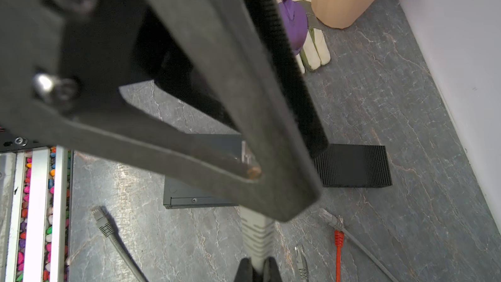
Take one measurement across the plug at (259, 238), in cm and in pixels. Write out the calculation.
Actual size ~ 1.2 cm
Edges: (243, 241), (273, 236)
Size in the image = sqrt((273 - 243)**2 + (241 - 236)**2) = 30 px
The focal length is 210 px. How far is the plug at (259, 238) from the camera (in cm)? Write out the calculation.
Depth = focal length * actual size / size in the image = 210 * 1.2 / 30 = 8.4 cm
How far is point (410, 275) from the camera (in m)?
0.346
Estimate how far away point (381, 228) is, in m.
0.360
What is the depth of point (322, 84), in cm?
42.4
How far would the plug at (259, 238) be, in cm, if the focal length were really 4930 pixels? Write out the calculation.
Depth = focal length * actual size / size in the image = 4930 * 1.2 / 30 = 197.2 cm
